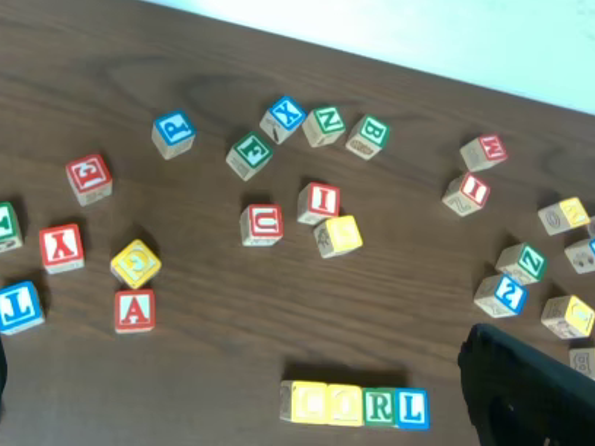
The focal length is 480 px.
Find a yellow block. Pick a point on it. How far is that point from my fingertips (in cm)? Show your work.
Where the fingertips would meet: pixel (224, 351), depth ~ 9.5 cm
Yellow block: pixel (136, 264), depth ~ 38.3 cm
Ahead = object depth - fingertip depth = 38.3 - 9.5 = 28.8 cm
Right of the fingertips ~ -7.4 cm
Down from the fingertips ~ 3.2 cm
Distance = sqrt(ahead**2 + right**2 + down**2) = sqrt(28.8**2 + (-7.4)**2 + 3.2**2) = 29.9 cm
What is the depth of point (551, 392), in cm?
7.0
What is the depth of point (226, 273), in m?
0.429
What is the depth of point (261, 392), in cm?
39.8
